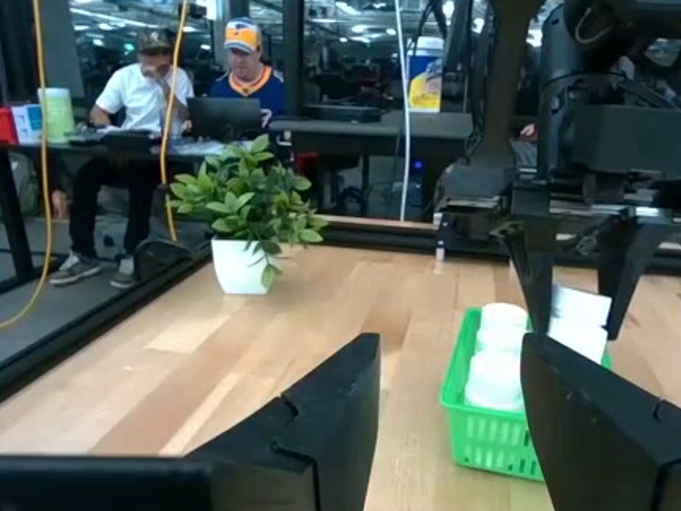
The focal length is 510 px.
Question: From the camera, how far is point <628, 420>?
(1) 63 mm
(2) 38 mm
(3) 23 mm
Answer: 1

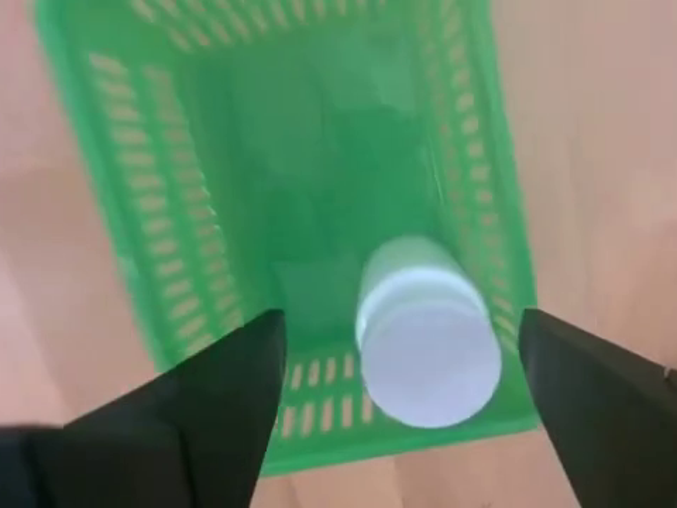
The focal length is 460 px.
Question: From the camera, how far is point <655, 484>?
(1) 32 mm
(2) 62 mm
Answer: 2

